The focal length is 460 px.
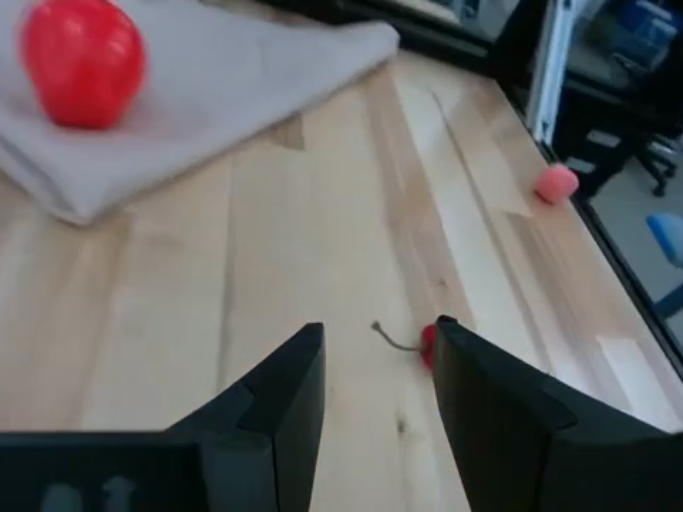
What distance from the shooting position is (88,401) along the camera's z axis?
155mm

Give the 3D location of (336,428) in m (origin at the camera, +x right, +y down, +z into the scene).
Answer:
(-0.002, 0.069, 0.182)

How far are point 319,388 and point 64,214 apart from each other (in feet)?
0.538

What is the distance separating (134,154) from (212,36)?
16.0cm

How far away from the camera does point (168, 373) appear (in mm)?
172

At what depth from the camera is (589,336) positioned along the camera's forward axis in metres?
0.277

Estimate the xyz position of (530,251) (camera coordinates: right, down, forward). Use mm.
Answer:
(128, -3, 314)

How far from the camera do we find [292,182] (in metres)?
0.270

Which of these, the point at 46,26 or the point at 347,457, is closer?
the point at 347,457

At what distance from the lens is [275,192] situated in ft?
0.845

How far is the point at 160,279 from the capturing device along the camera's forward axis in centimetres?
19.6

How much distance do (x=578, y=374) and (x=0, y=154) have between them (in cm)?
30.8

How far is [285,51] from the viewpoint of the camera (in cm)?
35.6

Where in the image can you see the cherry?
[427, 342]

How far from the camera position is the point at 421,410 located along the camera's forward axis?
7.94 inches

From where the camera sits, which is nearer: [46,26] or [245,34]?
[46,26]

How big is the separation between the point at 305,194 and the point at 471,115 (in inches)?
8.99

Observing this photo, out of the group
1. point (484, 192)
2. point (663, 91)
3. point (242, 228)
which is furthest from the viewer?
point (663, 91)
